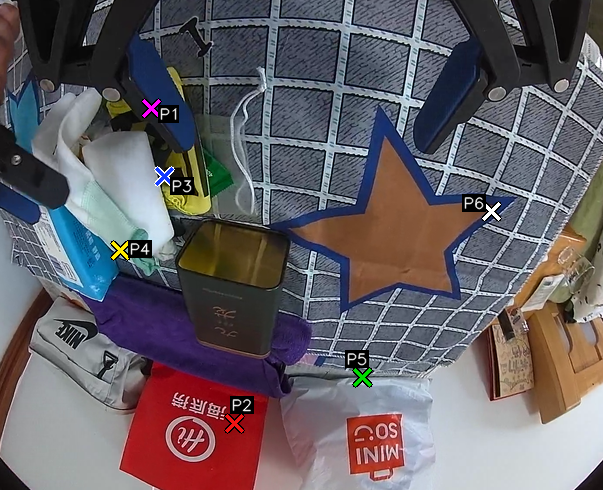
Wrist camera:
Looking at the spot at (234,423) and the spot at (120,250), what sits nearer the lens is the spot at (120,250).
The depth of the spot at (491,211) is 7.0 in.
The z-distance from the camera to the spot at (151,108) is 2.8 in.
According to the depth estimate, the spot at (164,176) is 6.7 in from the camera.
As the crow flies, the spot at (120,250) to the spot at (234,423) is 14.3 in.
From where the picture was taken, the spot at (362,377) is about 15.5 in away.
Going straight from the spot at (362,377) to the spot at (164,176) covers 15.8 in.
